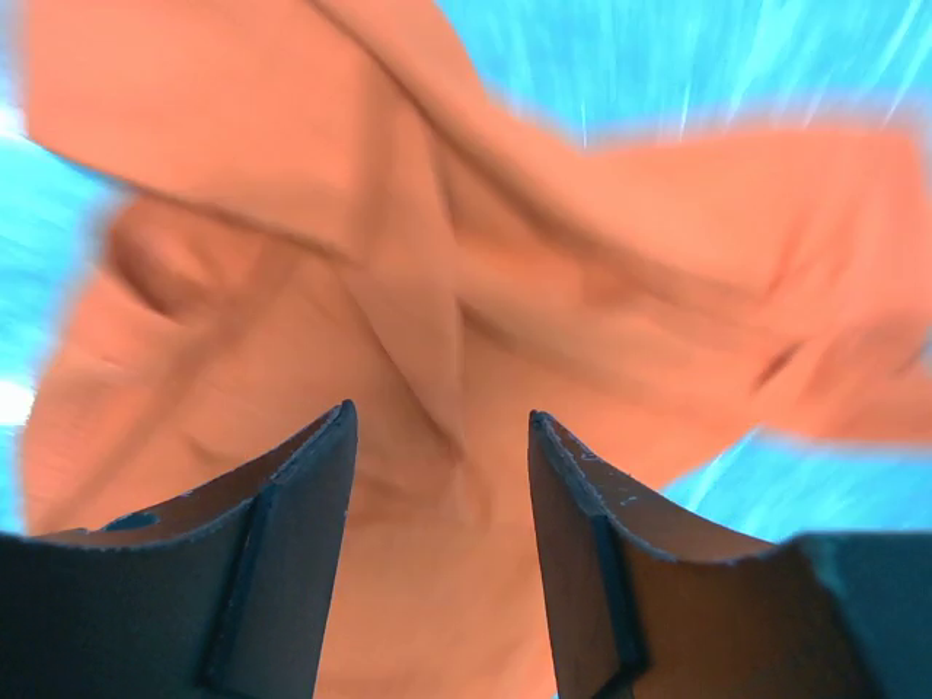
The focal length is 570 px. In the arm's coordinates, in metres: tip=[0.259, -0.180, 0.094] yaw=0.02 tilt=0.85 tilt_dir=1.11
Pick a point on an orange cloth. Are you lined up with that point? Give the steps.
Orange cloth: pixel (251, 287)
Where the gripper would land, going straight down: (354, 370)
Error right in the image ≈ -0.036 m
Error up in the image ≈ 0.033 m
Image right, in the arm's axes = (cos(yaw), sin(yaw)) = (cos(0.02), sin(0.02)) = (1.000, 0.020)
Image up, in the arm's axes = (-sin(yaw), cos(yaw)) = (-0.020, 1.000)
Move = error right * image right + error up * image up = -0.036 * (1.000, 0.020) + 0.033 * (-0.020, 1.000) = (-0.037, 0.032) m
Target = tip + move = (0.259, -0.180) + (-0.037, 0.032) = (0.222, -0.148) m
Length of the move = sqrt((-0.037)^2 + 0.032^2) = 0.049 m
Lined up (within 0.02 m)? 0.049 >= 0.02, so no
